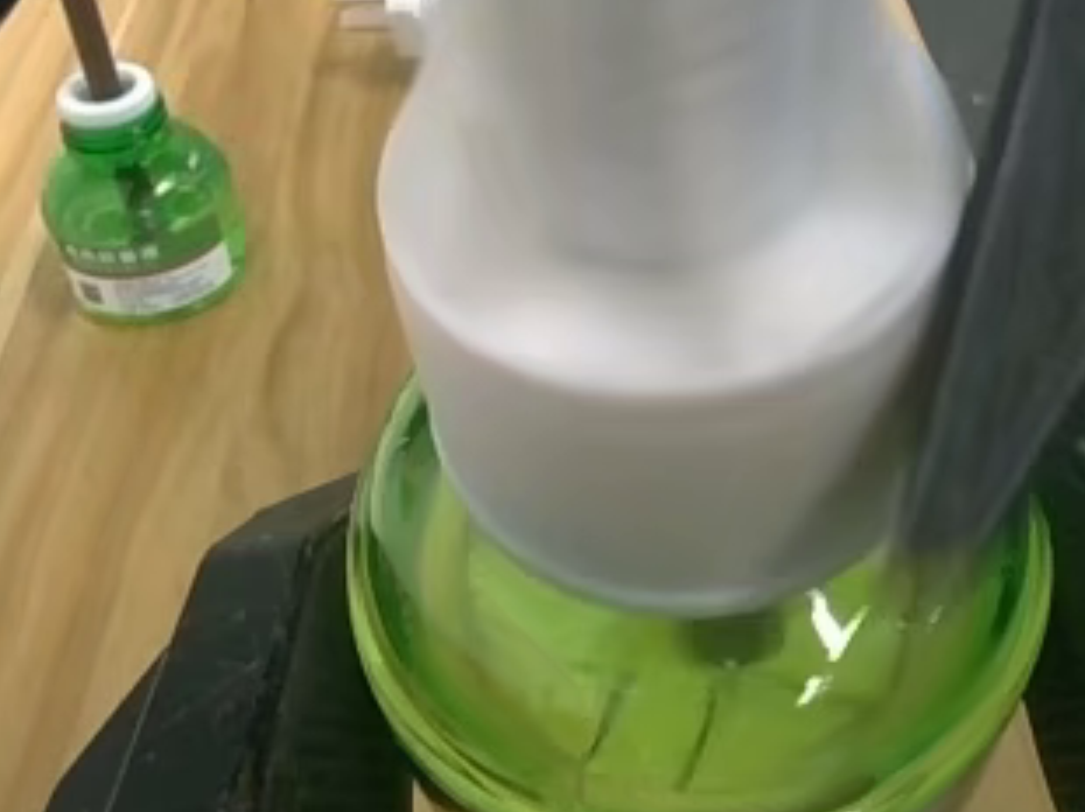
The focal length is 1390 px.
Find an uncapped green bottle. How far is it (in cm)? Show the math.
Pixel: (134, 197)
Edge pixels: (57, 150), (218, 150)
Size in the image = 218 - 57 = 161 px
Actual size ~ 3.7 cm
Distance from the camera = focal length * actual size / size in the image = 1390 * 3.7 / 161 = 31.9 cm
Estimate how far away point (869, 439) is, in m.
0.063
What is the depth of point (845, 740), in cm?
7.2
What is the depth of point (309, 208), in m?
0.377
